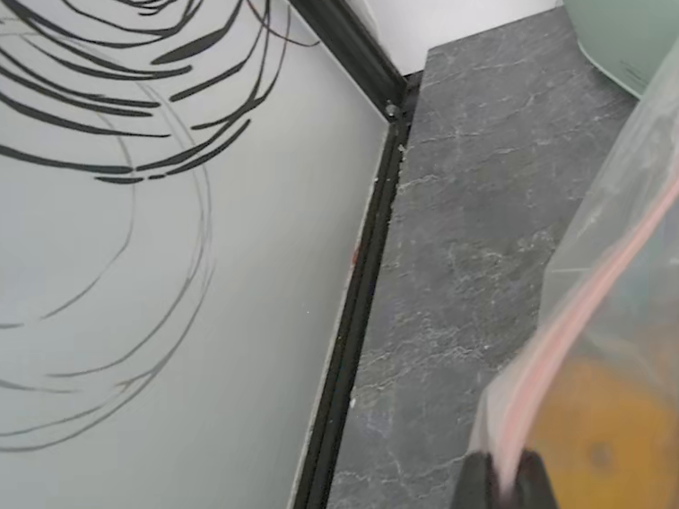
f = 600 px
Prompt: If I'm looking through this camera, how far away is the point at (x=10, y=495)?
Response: ~35.4 centimetres.

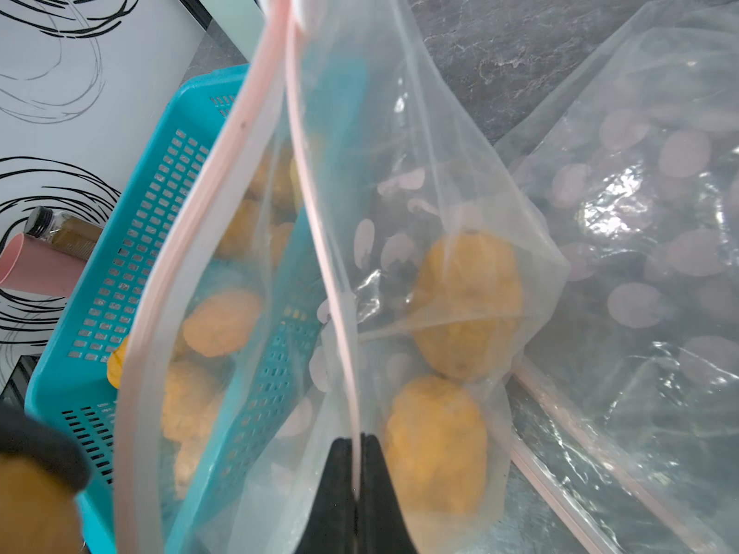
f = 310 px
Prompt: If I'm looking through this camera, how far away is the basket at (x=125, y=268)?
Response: ~33.0 centimetres.

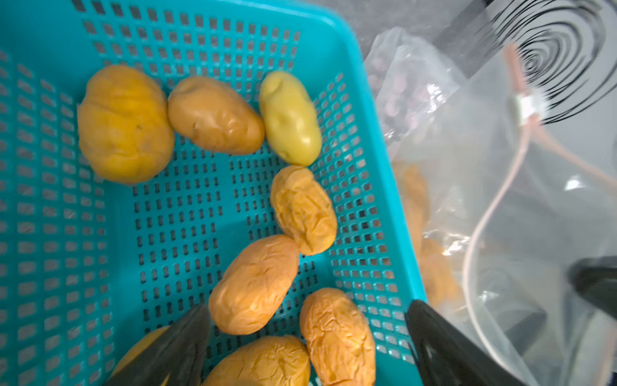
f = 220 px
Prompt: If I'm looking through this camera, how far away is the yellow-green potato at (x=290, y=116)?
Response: ~21.0 centimetres.

